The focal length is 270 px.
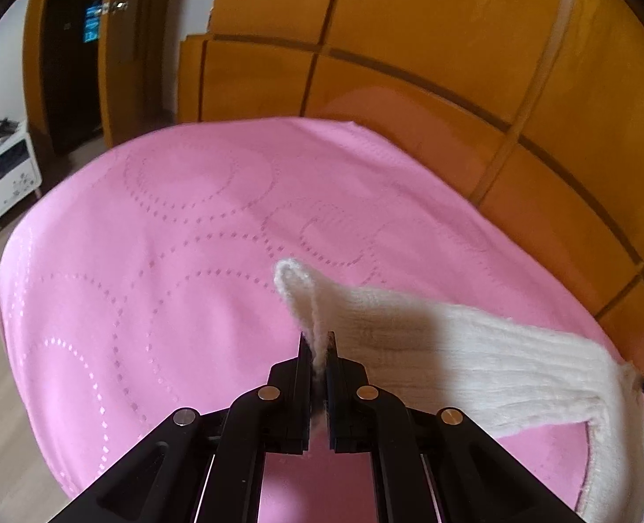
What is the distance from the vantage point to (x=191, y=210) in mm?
230

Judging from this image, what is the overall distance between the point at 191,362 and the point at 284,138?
0.329m

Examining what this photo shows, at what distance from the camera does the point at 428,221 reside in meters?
0.330

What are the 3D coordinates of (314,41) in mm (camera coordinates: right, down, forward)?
(-14, -449, 416)

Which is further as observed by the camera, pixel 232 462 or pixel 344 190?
pixel 344 190

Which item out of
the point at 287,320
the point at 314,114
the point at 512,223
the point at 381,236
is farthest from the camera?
the point at 314,114

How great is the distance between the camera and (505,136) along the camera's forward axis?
13.20 inches

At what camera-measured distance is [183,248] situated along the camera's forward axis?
0.673 feet

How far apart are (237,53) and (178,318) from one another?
27.02 inches

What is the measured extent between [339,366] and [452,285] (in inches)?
8.60

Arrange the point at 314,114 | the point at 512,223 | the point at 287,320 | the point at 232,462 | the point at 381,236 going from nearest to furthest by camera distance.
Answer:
the point at 232,462 < the point at 287,320 < the point at 381,236 < the point at 512,223 < the point at 314,114

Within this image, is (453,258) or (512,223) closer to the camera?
(453,258)

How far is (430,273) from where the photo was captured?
0.266 metres

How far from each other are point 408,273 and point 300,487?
8.24 inches

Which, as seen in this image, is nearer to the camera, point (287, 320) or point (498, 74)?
point (287, 320)

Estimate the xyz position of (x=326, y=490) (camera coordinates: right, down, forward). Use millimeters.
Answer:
(3, 138, 120)

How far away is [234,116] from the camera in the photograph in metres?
0.647

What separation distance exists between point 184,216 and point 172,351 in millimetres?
126

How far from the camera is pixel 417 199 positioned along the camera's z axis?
360 millimetres

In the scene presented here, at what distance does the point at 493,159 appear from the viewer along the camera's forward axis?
36.9cm

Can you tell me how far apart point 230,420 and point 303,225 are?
21.6 cm

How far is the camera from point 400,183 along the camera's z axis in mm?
375

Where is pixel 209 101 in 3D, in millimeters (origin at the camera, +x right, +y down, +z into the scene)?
(-338, -488, 665)
